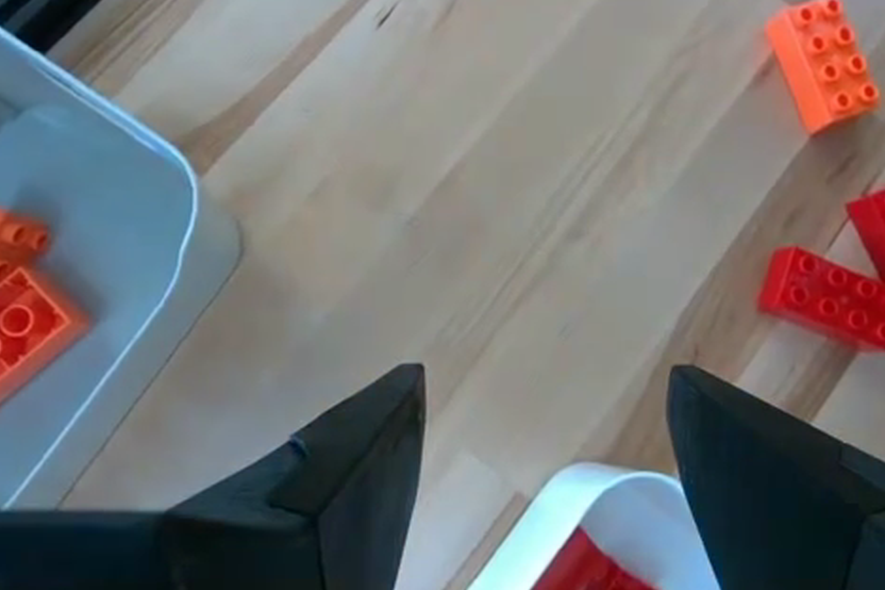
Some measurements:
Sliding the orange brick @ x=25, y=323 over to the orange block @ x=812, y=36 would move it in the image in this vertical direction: up.
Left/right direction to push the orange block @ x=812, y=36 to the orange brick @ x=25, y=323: left.
